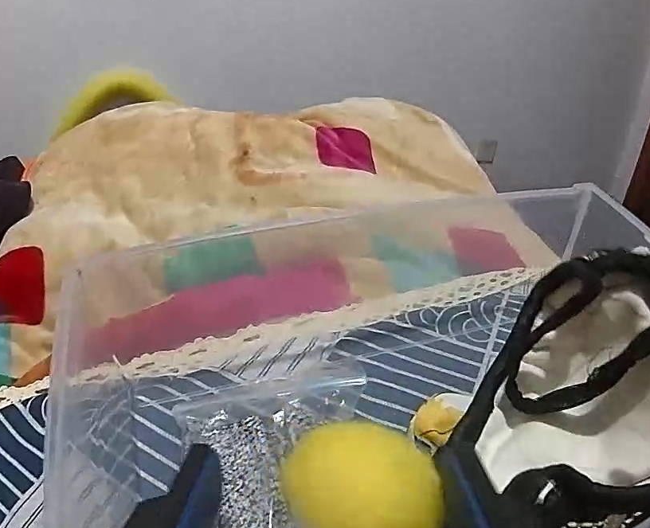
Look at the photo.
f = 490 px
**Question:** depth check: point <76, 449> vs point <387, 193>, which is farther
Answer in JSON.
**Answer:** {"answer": "point <387, 193>"}

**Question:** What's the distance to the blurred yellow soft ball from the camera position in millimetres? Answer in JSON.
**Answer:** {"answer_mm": 116}

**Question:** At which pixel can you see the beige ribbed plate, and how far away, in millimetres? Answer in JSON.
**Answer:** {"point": null, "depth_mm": null}

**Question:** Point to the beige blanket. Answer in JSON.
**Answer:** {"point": [214, 168]}

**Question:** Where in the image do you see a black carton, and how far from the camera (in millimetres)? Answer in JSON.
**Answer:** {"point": null, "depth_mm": null}

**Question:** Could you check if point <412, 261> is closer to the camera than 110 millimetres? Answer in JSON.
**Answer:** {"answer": false}

